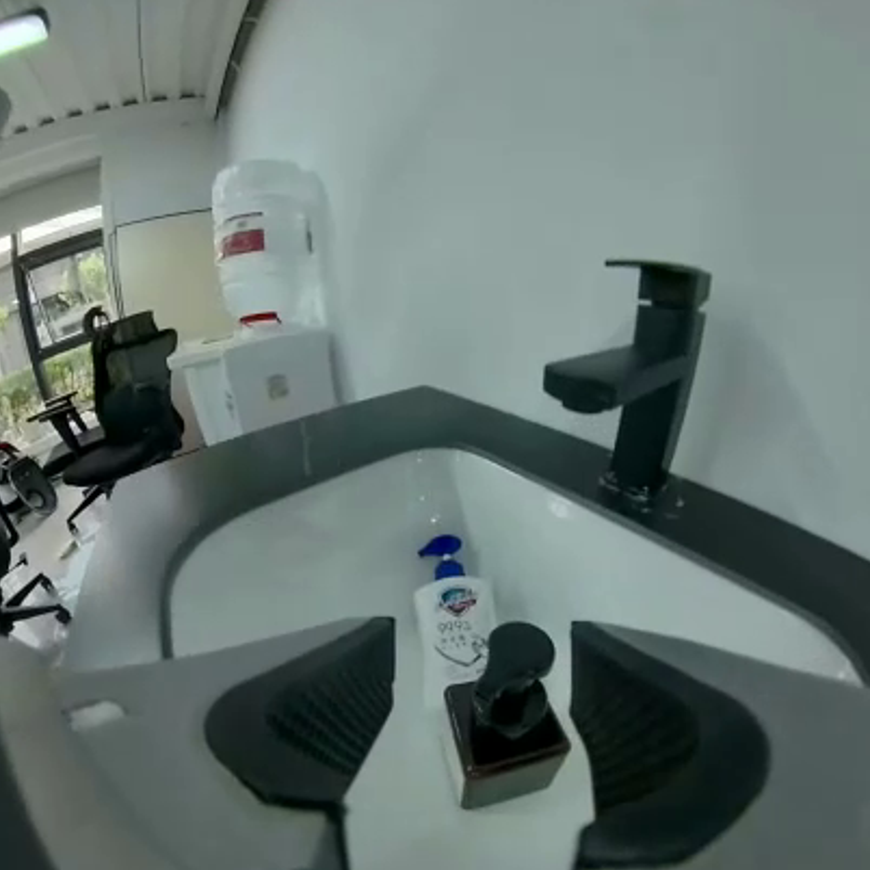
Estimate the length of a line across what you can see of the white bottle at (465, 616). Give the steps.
Physical span ≈ 6.7 cm
Edge pixels: (418, 622), (494, 614)
Apparent span = √((494 - 418)² + (622 - 614)²) = 76 px
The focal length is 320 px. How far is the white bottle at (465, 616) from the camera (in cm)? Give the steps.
Distance = focal length · physical span / apparent span = 320 · 6.7 / 76 = 28.2 cm
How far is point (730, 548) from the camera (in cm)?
20.5
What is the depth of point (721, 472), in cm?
26.6
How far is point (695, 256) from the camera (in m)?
0.220
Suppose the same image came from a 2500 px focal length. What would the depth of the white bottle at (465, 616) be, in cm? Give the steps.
Distance = focal length · physical span / apparent span = 2500 · 6.7 / 76 = 220.4 cm
